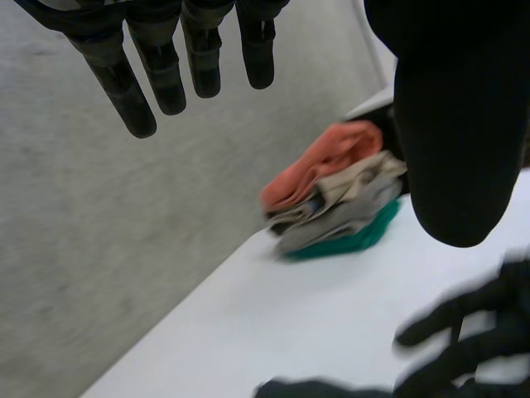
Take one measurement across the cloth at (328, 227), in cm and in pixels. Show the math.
Actual size ≈ 24.4 cm
Edges: (287, 252), (400, 184)
Apparent size = √((400 − 287)² + (252 − 184)²) = 132 px
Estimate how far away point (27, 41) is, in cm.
58.9
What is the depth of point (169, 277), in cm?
71.4
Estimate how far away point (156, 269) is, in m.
0.695
